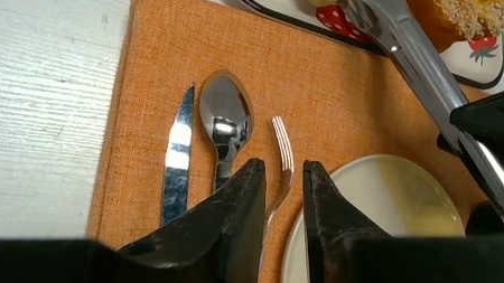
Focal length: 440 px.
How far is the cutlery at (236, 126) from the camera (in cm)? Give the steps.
Actual span ~ 3.6 cm
Edge pixels: (206, 132), (253, 124)
Apparent span = sqrt((253 - 206)**2 + (132 - 124)**2) = 48 px
Depth = focal length * actual span / apparent span = 440 * 3.6 / 48 = 33.0 cm
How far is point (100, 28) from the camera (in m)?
0.29
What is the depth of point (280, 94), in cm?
35.2
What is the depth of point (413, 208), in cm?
40.7
